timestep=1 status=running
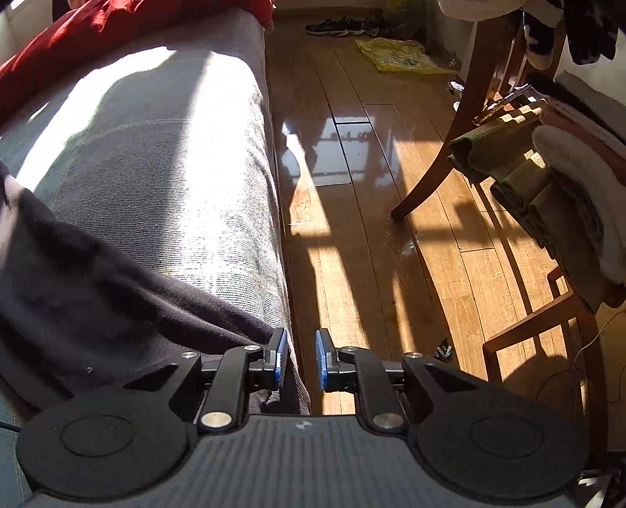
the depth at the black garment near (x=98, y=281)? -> I'd estimate 153 millimetres.
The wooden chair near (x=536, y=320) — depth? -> Roughly 411 millimetres from the viewpoint.
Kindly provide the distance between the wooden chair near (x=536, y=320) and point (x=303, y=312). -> About 519 millimetres.
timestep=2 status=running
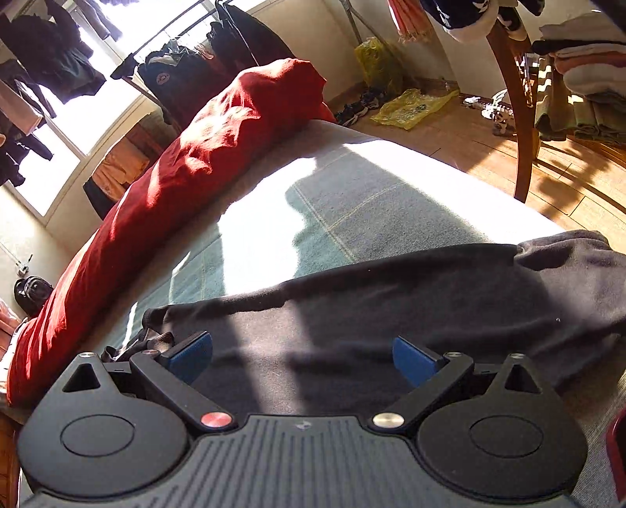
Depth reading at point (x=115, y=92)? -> The depth is 1659 millimetres.
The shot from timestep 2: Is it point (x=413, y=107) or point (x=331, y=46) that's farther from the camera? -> Point (x=331, y=46), it's more distant.
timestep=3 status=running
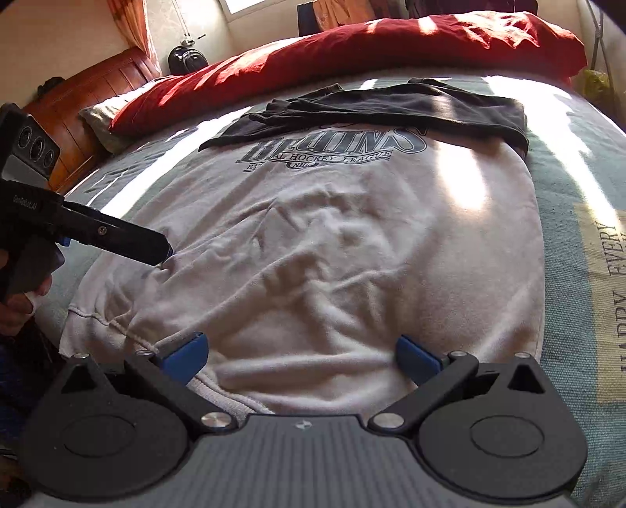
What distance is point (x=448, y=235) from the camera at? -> Somewhere near 173 millimetres.
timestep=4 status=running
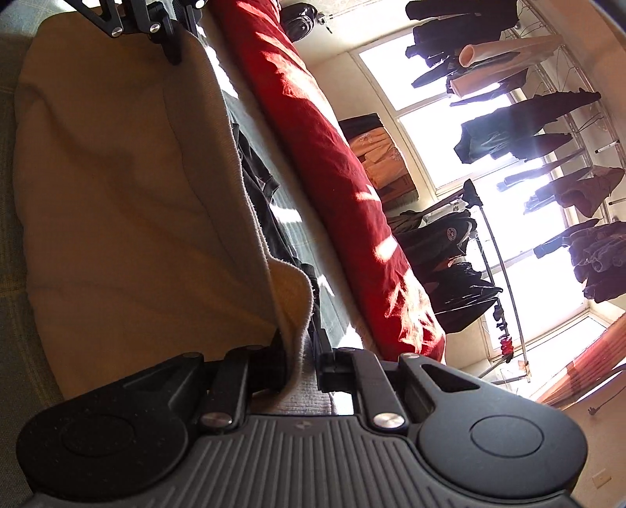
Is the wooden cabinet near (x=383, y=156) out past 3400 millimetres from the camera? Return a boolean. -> False
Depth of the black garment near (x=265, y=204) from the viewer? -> Around 384 millimetres.
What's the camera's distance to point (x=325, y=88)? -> It's about 2243 millimetres away.
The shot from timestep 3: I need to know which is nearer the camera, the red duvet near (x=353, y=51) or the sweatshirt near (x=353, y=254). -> The sweatshirt is nearer the lens.
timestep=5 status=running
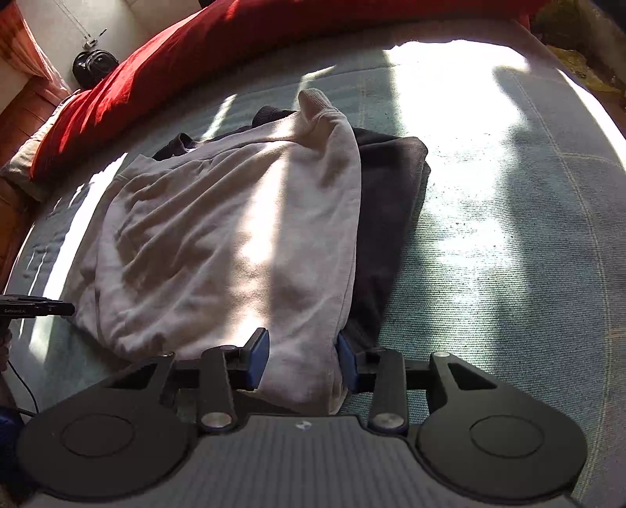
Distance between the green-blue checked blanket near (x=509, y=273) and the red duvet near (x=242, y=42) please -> The distance is about 553 millimetres.
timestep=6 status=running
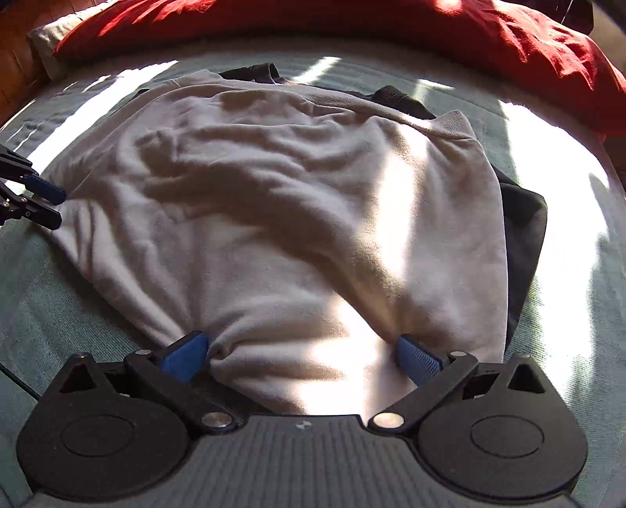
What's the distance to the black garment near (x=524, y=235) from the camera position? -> 170 millimetres from the camera.
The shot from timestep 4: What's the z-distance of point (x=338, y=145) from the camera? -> Point (x=338, y=145) sits about 735 millimetres away.
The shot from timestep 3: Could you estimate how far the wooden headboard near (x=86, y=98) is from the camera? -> Looks like 1041 millimetres.
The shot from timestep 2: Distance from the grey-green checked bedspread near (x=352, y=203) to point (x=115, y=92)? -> Somewhere around 2460 millimetres.
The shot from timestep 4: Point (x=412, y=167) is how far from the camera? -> 2201 millimetres or so.
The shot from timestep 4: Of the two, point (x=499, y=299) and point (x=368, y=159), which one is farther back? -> Point (x=499, y=299) is deeper.
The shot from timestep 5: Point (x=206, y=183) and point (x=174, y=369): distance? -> Just about 222 millimetres.
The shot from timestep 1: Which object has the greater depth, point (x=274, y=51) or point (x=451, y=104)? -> point (x=274, y=51)
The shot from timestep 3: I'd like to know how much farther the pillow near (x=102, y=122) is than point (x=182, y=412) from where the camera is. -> 1010 millimetres behind.
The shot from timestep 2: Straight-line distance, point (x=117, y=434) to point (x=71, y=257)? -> Best guess: 3016 millimetres.
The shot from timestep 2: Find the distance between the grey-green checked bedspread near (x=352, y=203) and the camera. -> About 326 millimetres.
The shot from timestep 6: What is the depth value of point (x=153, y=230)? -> Depth: 176 millimetres.
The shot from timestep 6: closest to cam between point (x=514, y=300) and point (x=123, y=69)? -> It's point (x=514, y=300).
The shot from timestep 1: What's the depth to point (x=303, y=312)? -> 691 millimetres.
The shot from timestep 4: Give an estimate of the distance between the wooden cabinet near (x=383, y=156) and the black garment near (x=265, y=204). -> That's roughly 1526 millimetres.
